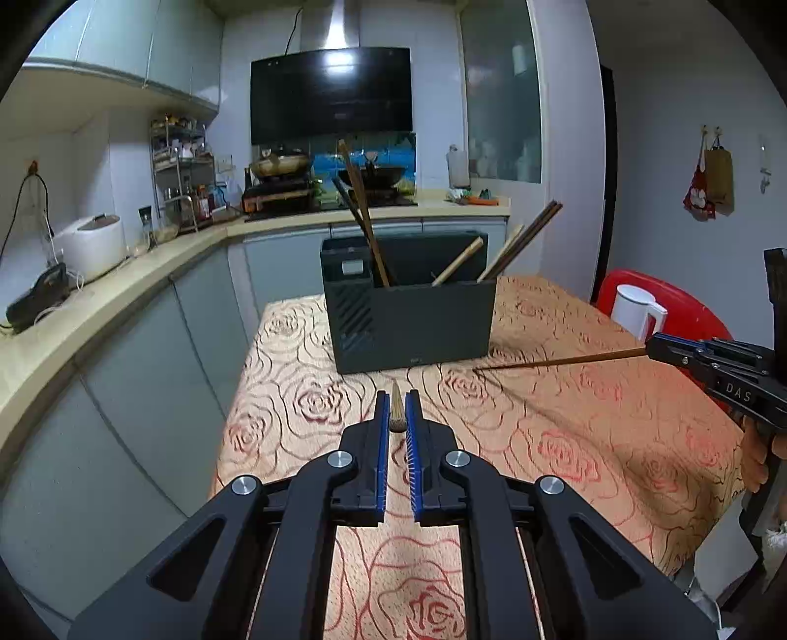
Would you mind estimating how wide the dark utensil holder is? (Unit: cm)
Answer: 20.7 centimeters
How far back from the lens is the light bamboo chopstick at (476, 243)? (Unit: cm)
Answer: 31.8 centimeters
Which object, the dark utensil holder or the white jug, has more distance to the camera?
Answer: the white jug
